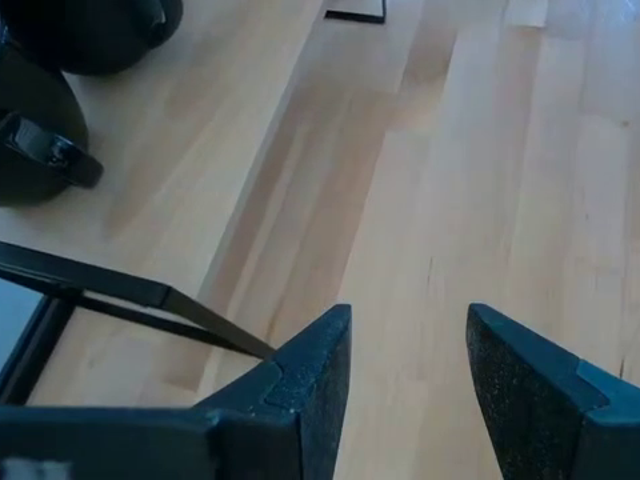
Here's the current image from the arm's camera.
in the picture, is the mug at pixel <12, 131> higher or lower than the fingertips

In the picture, the mug at pixel <12, 131> appears higher than the fingertips.

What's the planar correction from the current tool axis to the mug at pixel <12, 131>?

In the tool frame, pointing the fingers straight at the mug at pixel <12, 131> calls for a shift of 18.6 cm to the left and 3.6 cm up.

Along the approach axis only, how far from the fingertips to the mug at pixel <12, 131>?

Along where the gripper points, the separation between its tips and the mug at pixel <12, 131> is 12.0 cm.

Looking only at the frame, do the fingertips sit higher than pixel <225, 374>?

Yes.

